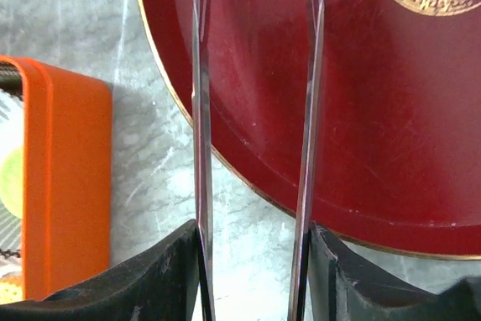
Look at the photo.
1. Which image direction, right or left, takes a centred tool toward the dark red round plate @ 428,151?
right
2. Pulling the orange box @ 67,168 to centre it in the picture: is the trailing edge its right or left side?
left
